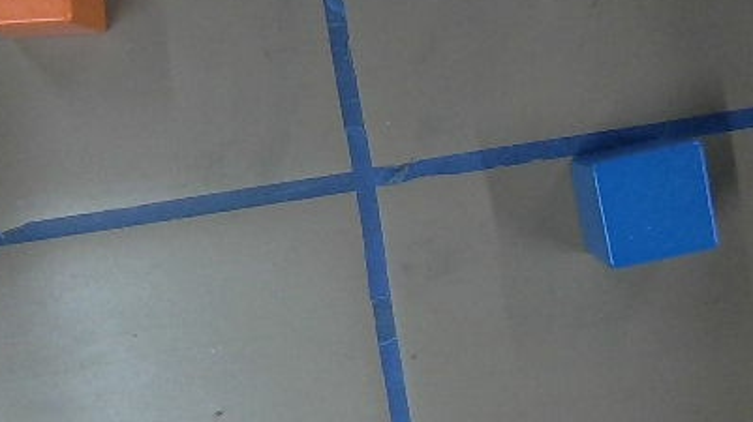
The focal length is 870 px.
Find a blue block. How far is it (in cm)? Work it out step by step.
Pixel: (645, 195)
Edges: (635, 146), (655, 259)
Size in the image = √((655 − 635)² + (259 − 146)²) = 115 px
True size ≈ 5.1 cm
Distance from the camera = focal length × true size / size in the image = 870 × 5.1 / 115 = 38.6 cm
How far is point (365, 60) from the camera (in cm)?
43.1
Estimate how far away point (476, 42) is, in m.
0.428
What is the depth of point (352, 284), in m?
0.448
